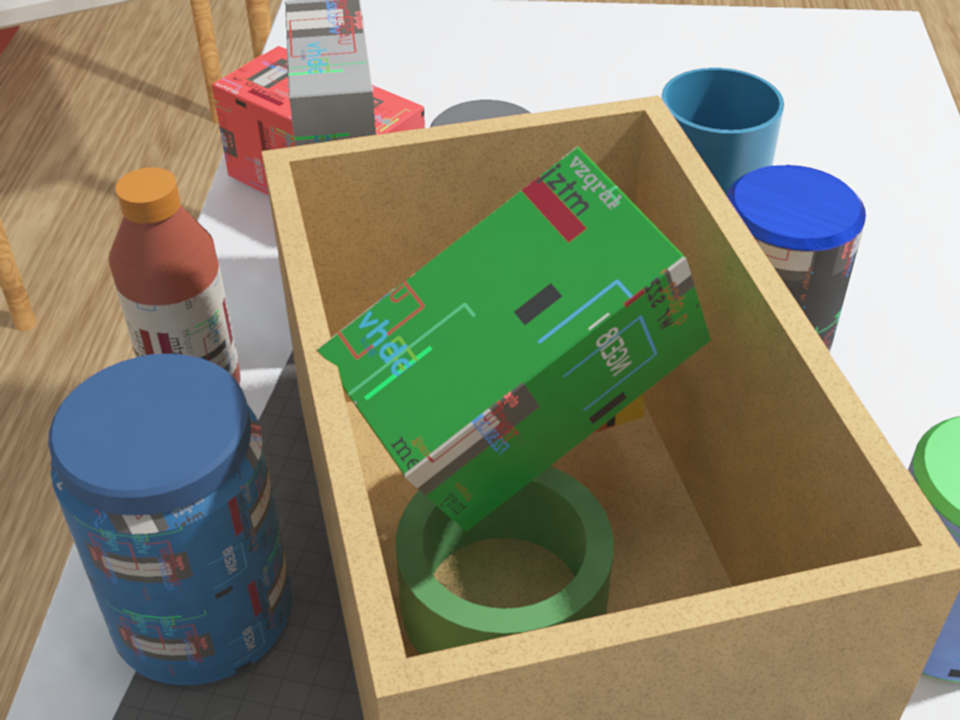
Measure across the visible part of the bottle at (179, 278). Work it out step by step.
Actual span ≈ 5.4 cm
Opposite edges: (117, 291), (219, 270)
Apparent span = sqrt((219 - 117)^2 + (291 - 270)^2) = 104 px
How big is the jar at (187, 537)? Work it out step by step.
Actual span ≈ 15.4 cm
Opposite edges: (120, 362), (239, 671)
Apparent span = sqrt((239 - 120)^2 + (671 - 362)^2) = 331 px
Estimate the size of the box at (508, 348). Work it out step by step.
Actual span ≈ 13.1 cm
Opposite edges: (383, 446), (659, 231)
Apparent span = sqrt((659 - 383)^2 + (446 - 231)^2) = 350 px
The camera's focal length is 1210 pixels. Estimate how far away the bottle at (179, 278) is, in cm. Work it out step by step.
Distance = focal length * actual span / apparent span = 1210 * 5.4 / 104 = 62.8 cm
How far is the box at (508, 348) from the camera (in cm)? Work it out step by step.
Distance = focal length * actual span / apparent span = 1210 * 13.1 / 350 = 45.3 cm
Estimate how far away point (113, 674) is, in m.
0.572
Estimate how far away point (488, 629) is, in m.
0.526
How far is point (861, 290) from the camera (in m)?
0.767
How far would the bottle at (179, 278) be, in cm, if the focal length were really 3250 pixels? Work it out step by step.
Distance = focal length * actual span / apparent span = 3250 * 5.4 / 104 = 168.8 cm
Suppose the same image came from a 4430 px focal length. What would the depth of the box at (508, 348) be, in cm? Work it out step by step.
Distance = focal length * actual span / apparent span = 4430 * 13.1 / 350 = 165.8 cm
